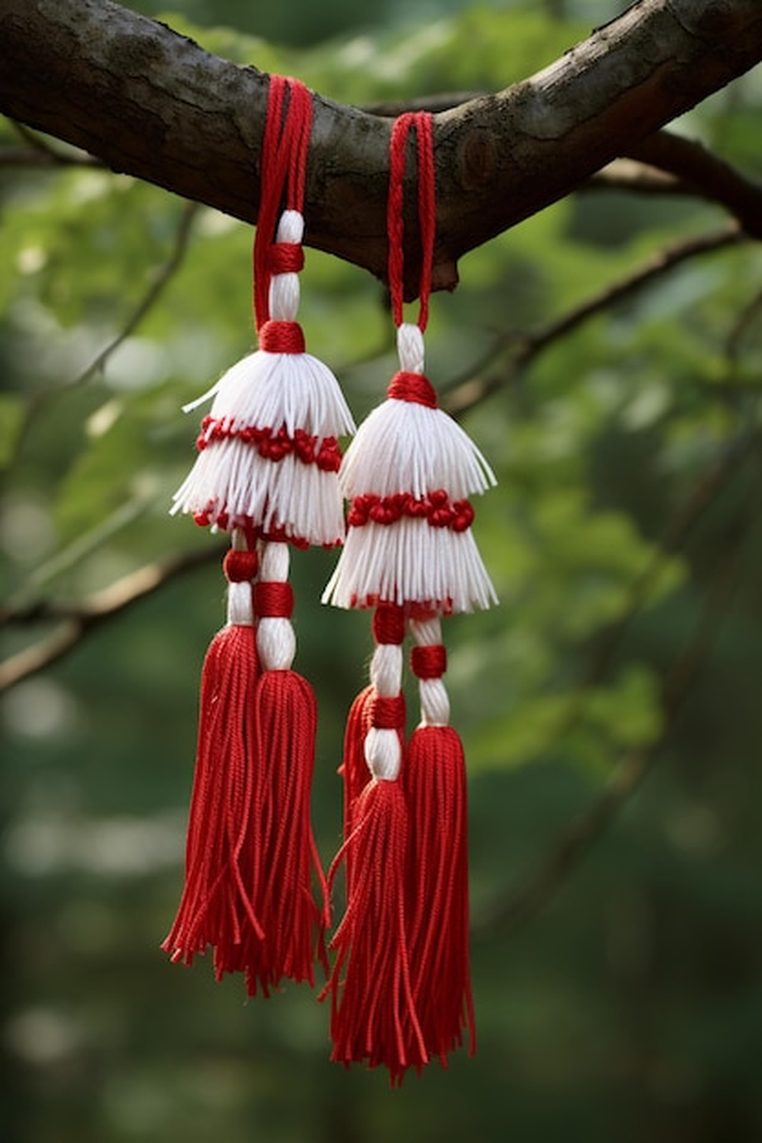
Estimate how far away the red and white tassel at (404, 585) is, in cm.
78.6
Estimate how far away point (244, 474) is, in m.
0.770
